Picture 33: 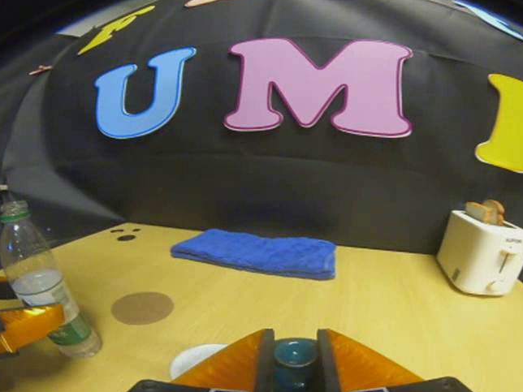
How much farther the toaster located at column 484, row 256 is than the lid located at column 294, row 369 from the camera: 9 inches.
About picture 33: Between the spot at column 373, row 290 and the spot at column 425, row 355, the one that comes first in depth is the spot at column 425, row 355.
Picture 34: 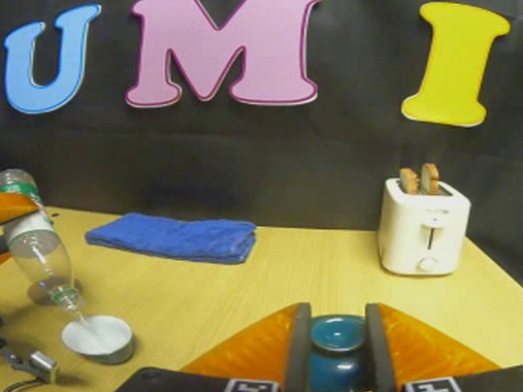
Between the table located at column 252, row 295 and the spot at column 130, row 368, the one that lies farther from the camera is the table located at column 252, row 295.
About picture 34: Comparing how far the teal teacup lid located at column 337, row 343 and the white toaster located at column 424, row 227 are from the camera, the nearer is the teal teacup lid.
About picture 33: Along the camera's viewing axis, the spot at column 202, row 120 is 23 inches out.
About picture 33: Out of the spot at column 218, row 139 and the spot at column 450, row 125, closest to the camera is the spot at column 450, row 125.
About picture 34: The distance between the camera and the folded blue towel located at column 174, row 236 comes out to 27 inches.
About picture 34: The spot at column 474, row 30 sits 17 inches from the camera.
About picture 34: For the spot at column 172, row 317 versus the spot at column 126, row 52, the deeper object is the spot at column 126, row 52.
